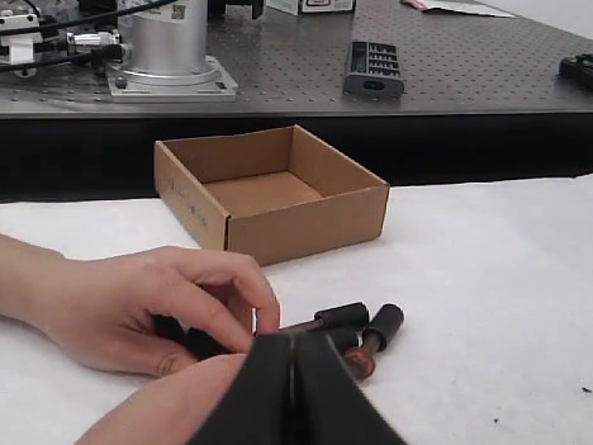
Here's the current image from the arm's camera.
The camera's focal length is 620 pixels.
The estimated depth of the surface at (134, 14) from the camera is 593 mm.
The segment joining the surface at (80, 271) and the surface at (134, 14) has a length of 331 mm.
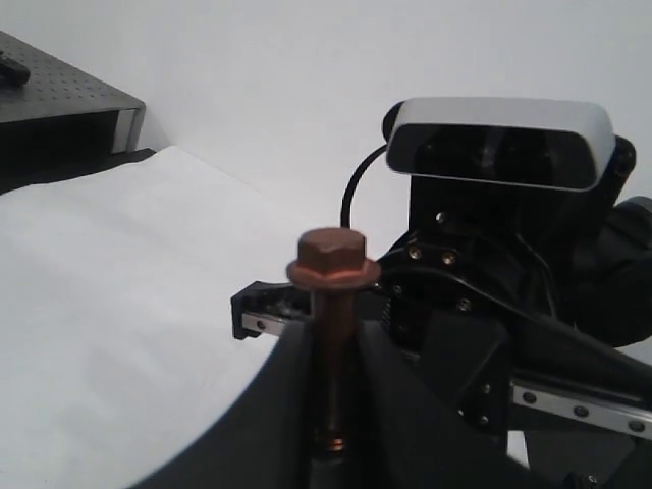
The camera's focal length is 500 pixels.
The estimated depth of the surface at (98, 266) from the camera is 487 mm.
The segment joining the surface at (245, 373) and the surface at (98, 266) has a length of 180 mm.
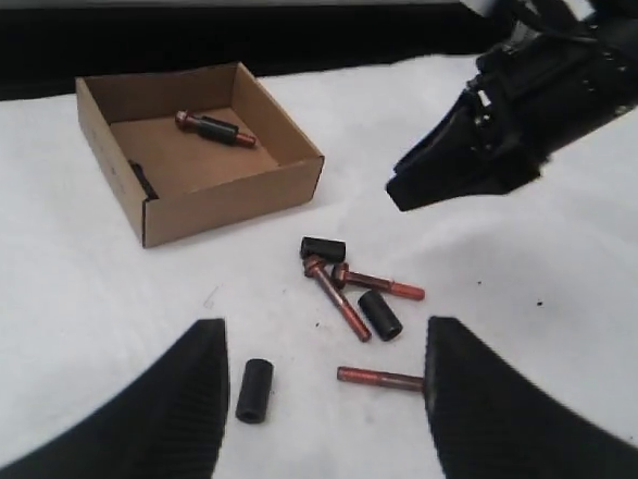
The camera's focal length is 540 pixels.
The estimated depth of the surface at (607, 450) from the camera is 70 mm.
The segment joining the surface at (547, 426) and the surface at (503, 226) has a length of 449 mm.
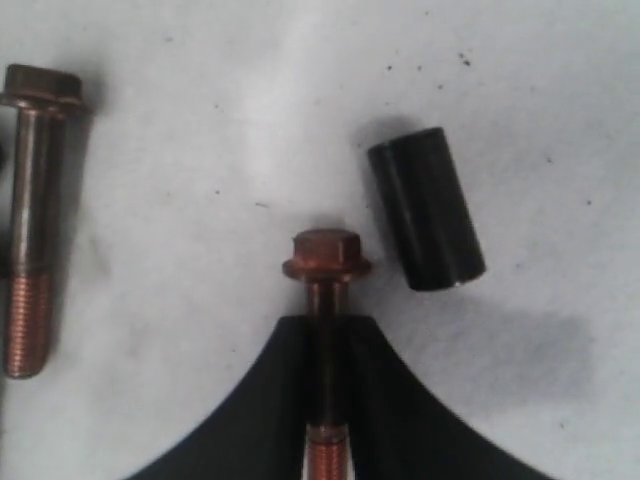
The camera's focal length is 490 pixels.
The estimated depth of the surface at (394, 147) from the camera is 102 mm.
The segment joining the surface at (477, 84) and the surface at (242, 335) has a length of 84 mm.
